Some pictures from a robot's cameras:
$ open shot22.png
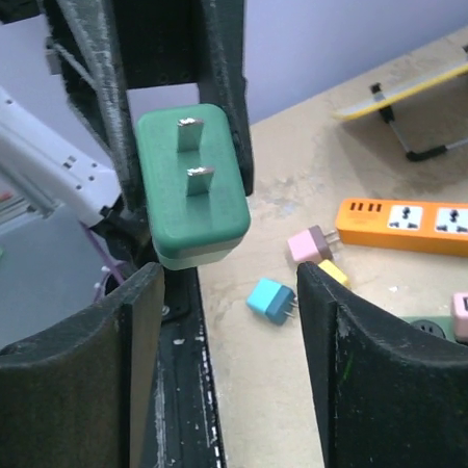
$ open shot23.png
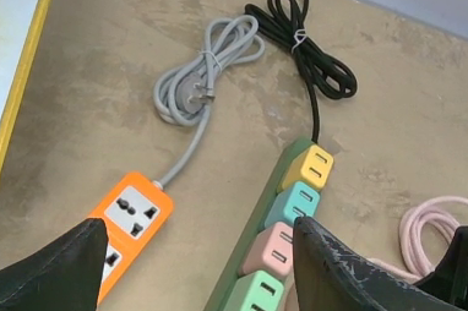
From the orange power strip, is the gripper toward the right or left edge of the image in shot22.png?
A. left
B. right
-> A.
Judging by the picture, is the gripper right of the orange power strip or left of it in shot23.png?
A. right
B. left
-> A.
